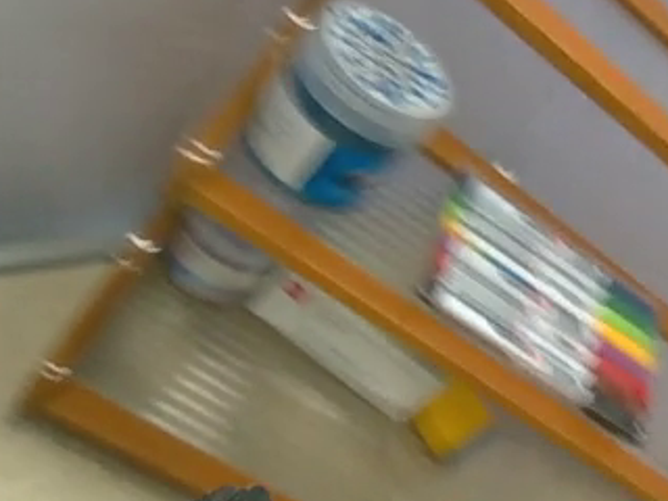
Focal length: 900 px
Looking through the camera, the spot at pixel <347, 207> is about 43.4 cm away.
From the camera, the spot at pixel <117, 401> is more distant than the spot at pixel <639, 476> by 7.3 cm.
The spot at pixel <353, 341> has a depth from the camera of 52.0 cm.
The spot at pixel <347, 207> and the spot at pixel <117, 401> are 17.0 cm apart.
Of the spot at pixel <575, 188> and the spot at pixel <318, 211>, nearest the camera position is the spot at pixel <318, 211>.
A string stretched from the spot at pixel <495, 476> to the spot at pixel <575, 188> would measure 20.9 cm.
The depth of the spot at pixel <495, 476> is 59.5 cm.
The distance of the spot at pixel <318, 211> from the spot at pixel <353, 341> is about 11.6 cm.
